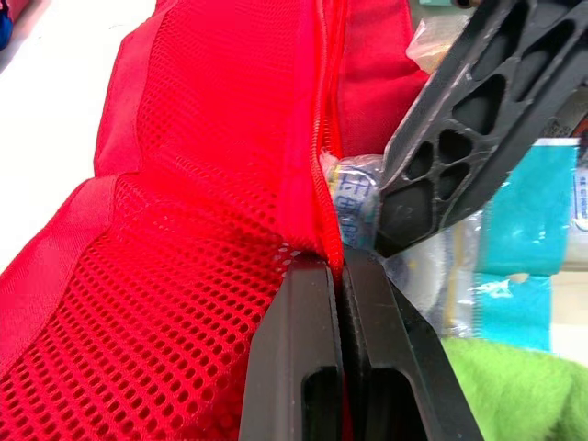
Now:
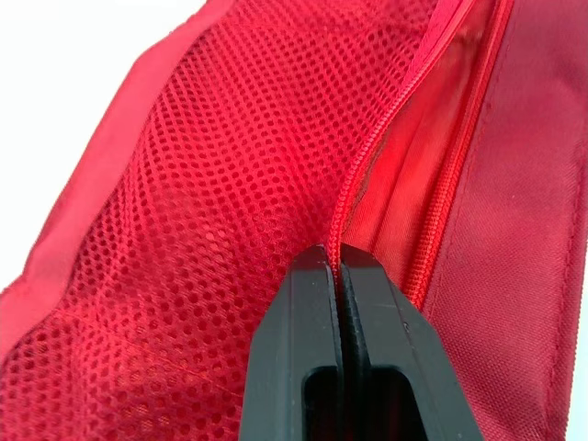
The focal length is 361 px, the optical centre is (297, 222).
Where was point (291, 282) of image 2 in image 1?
on the gripper
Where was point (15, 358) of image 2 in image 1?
out of view
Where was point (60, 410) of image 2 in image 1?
out of view
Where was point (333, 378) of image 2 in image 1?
on the gripper
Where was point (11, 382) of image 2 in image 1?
out of view
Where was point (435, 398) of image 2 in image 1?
on the gripper
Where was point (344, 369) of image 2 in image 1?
on the gripper
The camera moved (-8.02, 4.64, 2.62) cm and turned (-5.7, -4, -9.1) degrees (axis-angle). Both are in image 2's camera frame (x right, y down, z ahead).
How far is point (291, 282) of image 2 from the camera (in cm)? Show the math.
Same point in image 1: it moves with the camera, so can't triangulate
Depth by eye ~ 7.2 cm
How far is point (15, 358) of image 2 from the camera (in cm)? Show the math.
Same point in image 1: out of view, so can't triangulate
Depth by eye ~ 10.1 cm
